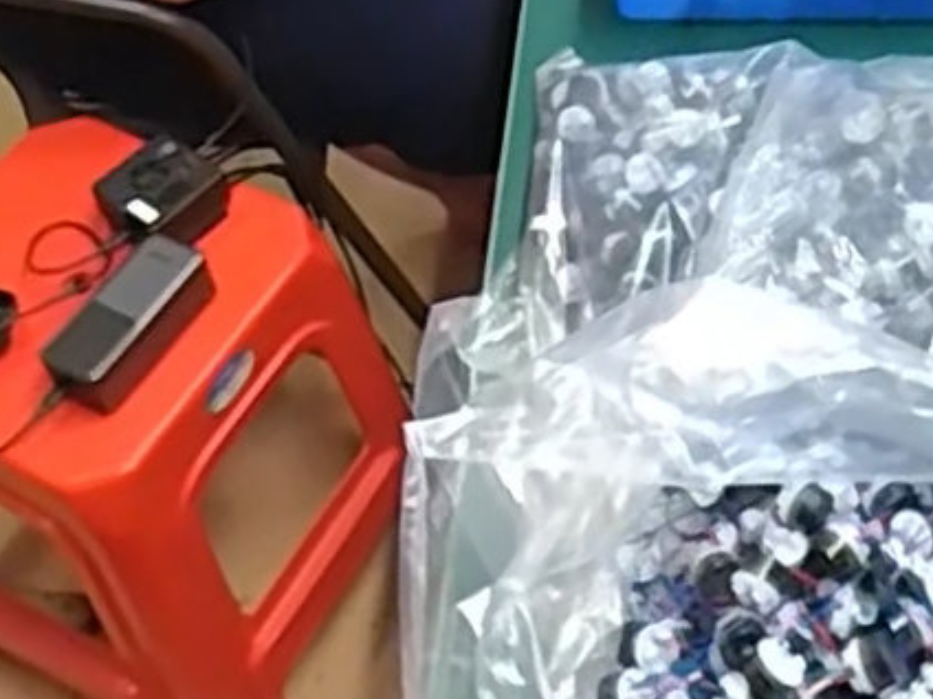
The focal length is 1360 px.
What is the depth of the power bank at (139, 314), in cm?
102.1
